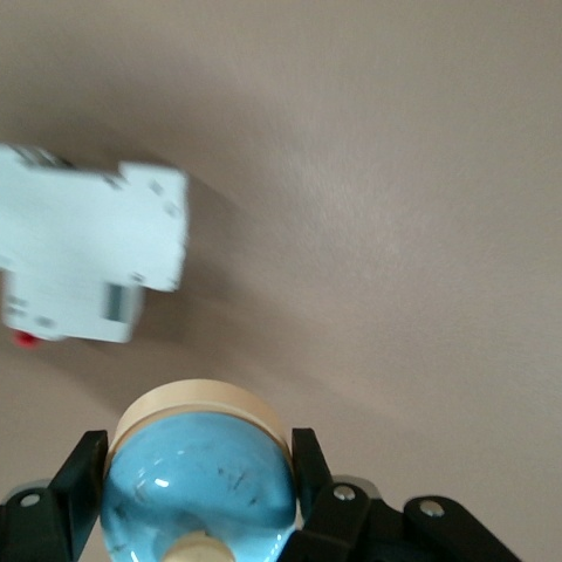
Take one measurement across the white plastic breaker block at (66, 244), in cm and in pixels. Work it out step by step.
Real size ~ 6.4 cm
Endpoints: (53, 340), (77, 169)
Apparent size = sqrt((77 - 53)**2 + (340 - 169)**2) = 173 px
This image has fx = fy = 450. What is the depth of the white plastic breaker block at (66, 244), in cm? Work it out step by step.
Distance = focal length * real size / apparent size = 450 * 6.4 / 173 = 16.6 cm
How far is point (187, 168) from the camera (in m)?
0.190
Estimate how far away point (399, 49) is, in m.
0.181
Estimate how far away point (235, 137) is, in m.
0.187
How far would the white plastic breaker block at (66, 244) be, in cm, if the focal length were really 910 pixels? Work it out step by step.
Distance = focal length * real size / apparent size = 910 * 6.4 / 173 = 33.7 cm
